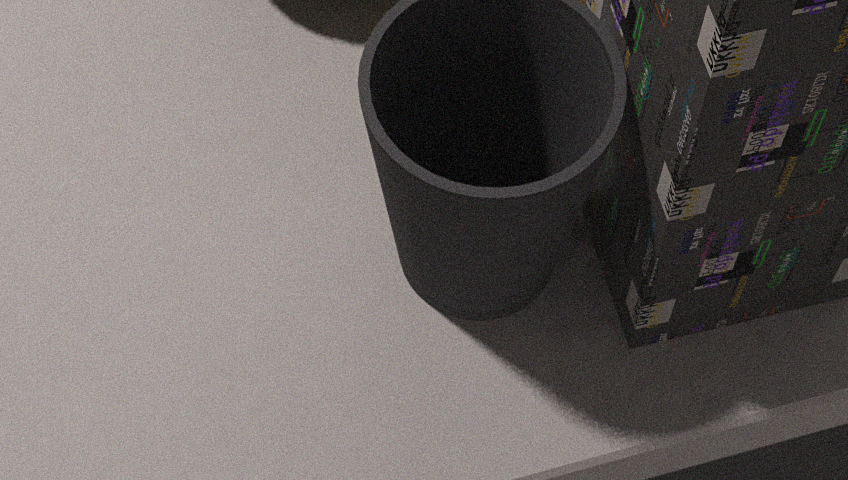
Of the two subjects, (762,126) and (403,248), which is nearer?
(762,126)

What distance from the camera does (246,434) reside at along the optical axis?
479mm

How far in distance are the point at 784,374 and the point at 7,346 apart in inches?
9.05

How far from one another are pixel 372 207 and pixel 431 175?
105mm

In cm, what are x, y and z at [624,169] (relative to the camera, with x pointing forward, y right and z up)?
(45.1, 5.5, 1.9)

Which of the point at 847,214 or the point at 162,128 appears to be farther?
the point at 162,128

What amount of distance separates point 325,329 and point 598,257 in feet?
0.281

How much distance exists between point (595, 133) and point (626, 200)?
0.079ft

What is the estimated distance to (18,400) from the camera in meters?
0.483

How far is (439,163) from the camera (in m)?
0.500

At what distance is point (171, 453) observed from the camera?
1.562 feet

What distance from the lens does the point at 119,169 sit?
1.704 feet

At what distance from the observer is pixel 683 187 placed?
0.406 metres

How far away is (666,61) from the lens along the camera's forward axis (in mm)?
392

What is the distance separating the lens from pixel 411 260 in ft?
1.557

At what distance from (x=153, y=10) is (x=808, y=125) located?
0.242m

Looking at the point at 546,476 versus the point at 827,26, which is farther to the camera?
the point at 546,476

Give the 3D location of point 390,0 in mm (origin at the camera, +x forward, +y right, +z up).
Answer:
(550, -11, 79)

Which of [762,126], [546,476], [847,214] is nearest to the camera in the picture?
[762,126]

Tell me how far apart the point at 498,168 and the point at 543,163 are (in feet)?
0.066

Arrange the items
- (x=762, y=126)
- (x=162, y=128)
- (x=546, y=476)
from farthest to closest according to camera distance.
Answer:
(x=162, y=128) > (x=546, y=476) > (x=762, y=126)

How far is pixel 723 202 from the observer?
42.0 centimetres

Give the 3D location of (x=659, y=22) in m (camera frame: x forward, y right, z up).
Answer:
(0.390, 0.055, 0.051)
